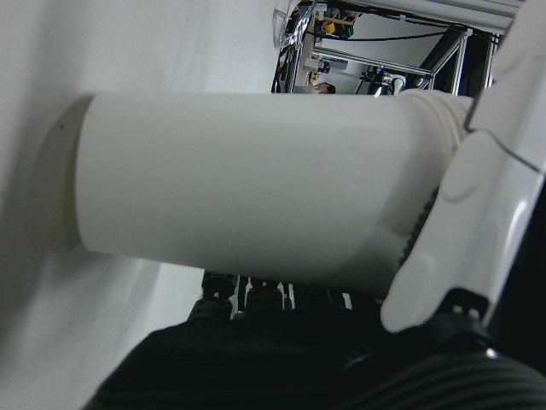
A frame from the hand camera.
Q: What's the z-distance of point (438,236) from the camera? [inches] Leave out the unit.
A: 3.2
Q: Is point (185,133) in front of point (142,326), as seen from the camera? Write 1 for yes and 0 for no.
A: 1
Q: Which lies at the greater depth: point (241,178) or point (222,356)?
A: point (241,178)
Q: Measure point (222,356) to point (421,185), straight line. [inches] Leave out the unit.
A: 2.4
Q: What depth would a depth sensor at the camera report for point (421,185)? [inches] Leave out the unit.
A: 3.8
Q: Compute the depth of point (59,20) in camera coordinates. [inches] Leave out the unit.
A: 4.1
